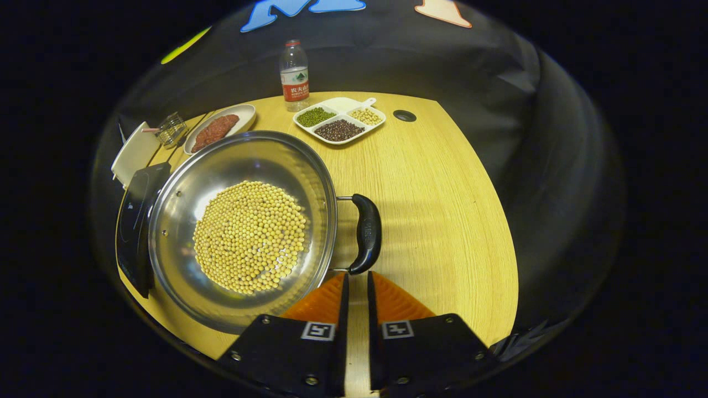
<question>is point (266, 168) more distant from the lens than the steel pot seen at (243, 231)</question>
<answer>Yes</answer>
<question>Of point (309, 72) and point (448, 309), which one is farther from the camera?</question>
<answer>Point (309, 72)</answer>
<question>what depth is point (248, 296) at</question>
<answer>About 14cm</answer>
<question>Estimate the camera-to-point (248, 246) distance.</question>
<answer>About 18cm</answer>
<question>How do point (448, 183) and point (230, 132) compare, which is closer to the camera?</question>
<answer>Point (448, 183)</answer>
